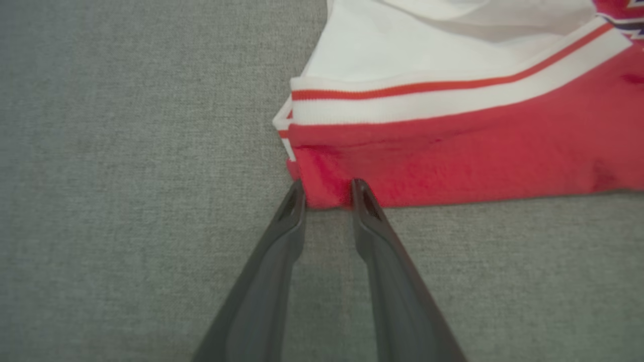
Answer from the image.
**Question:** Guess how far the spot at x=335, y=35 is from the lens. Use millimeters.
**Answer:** Approx. 125 mm.

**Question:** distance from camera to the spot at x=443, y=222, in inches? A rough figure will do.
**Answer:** Approx. 4 in.

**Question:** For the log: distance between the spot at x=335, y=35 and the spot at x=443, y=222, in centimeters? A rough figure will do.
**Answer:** Approx. 10 cm.

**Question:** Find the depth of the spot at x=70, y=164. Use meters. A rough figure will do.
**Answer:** Approx. 0.11 m.

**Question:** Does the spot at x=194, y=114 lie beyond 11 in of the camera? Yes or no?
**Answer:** No.

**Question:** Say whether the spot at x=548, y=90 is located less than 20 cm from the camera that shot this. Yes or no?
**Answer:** Yes.

